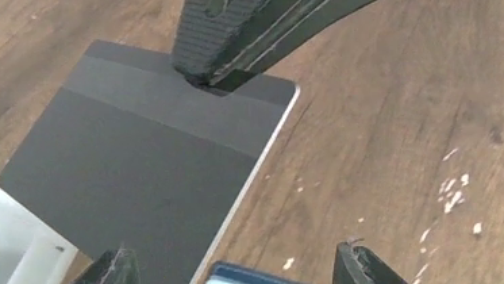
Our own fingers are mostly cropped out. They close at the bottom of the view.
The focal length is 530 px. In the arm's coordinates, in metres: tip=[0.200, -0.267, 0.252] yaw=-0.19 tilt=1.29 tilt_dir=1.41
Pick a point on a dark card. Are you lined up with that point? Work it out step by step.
Dark card: pixel (150, 172)
Where the gripper would land if lowered vertically: below the picture
Offset right in the picture: about -0.021 m
Offset up in the picture: about 0.032 m
Picture right, in the arm's axes = (cos(yaw), sin(yaw)) = (cos(-0.19), sin(-0.19)) = (0.982, -0.189)
Picture up, in the arm's axes = (-sin(yaw), cos(yaw)) = (0.189, 0.982)
Move = offset right * picture right + offset up * picture up = -0.021 * (0.982, -0.189) + 0.032 * (0.189, 0.982) = (-0.015, 0.035) m
New position = tip + move = (0.200, -0.267) + (-0.015, 0.035) = (0.185, -0.232) m
Distance to move = sqrt((-0.015)^2 + 0.035^2) = 0.038 m
Lined up (within 0.02 m)? 0.038 >= 0.02, so no
